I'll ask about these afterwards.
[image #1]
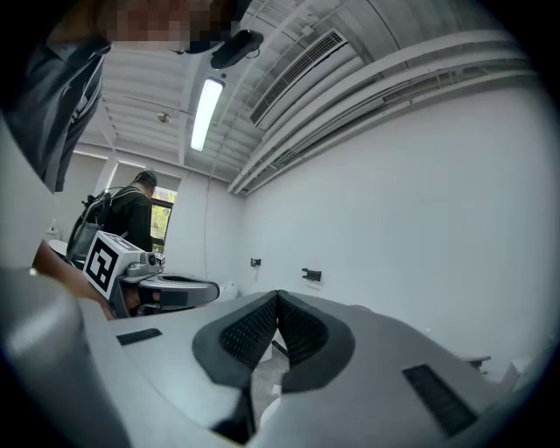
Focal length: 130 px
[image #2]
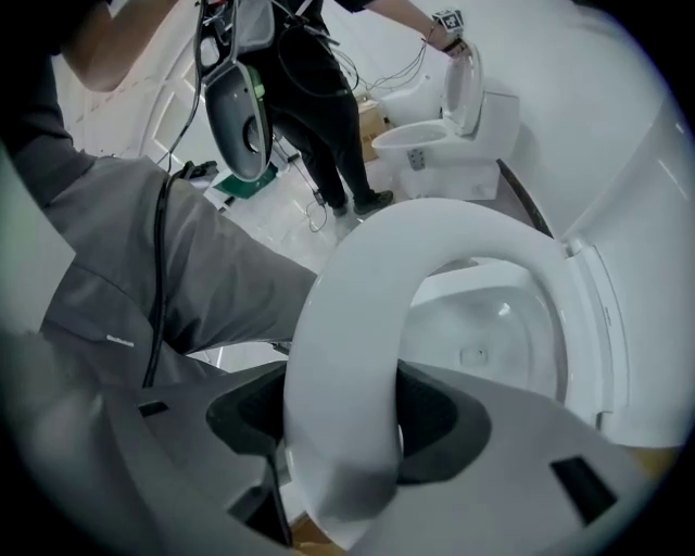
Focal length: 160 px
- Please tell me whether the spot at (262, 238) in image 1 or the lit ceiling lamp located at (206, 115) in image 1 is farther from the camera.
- My answer is the spot at (262, 238) in image 1.
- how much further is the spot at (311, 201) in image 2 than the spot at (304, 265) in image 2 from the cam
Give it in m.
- Just about 0.33 m.
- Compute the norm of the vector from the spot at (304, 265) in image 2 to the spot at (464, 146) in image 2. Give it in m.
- 1.11 m or so.
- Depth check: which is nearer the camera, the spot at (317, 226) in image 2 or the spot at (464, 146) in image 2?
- That would be the spot at (464, 146) in image 2.
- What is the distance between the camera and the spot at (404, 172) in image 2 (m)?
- 0.75 m.
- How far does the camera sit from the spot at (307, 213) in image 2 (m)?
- 1.35 m, roughly.
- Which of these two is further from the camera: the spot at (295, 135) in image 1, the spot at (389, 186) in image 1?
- The spot at (295, 135) in image 1, I'd say.
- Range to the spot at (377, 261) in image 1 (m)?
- 0.79 m from the camera.
